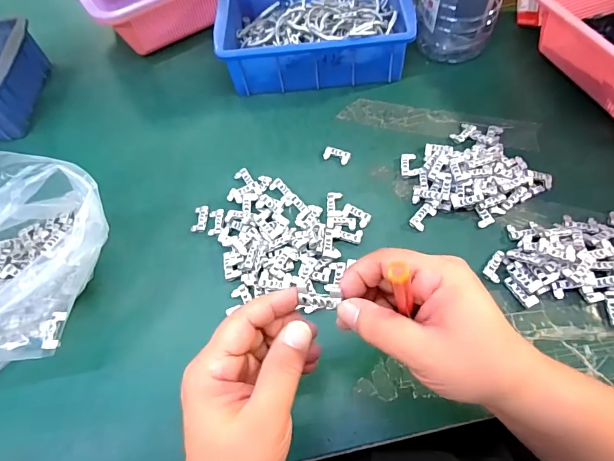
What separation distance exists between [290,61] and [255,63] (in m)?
0.043

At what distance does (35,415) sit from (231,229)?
0.230 metres

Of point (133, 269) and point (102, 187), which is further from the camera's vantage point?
point (102, 187)

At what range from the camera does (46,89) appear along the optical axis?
0.550 m

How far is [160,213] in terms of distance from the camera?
0.428 metres

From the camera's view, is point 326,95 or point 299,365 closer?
point 299,365

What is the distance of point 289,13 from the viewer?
471 millimetres

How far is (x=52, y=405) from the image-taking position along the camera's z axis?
34.2 centimetres

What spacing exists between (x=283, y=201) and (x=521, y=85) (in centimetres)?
35.2

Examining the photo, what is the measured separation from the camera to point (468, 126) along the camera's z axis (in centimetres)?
43.8

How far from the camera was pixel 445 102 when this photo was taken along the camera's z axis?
47.2cm

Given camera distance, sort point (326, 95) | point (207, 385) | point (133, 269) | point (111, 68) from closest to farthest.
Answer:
point (207, 385)
point (133, 269)
point (326, 95)
point (111, 68)

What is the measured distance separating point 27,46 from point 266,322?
0.566 metres

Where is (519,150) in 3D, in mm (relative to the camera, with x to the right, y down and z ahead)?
(238, -90, 417)

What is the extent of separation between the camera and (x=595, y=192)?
1.274 feet

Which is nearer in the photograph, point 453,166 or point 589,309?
point 589,309

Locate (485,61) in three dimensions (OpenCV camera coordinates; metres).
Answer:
(0.245, -0.232, 0.506)

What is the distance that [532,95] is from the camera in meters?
0.470

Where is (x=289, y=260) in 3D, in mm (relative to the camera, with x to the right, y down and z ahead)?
(-17, 29, 376)

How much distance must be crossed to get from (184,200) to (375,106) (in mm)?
261

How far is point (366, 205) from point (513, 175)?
0.156 metres

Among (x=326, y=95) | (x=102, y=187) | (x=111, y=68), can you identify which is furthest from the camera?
(x=111, y=68)

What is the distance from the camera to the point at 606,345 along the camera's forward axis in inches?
12.59
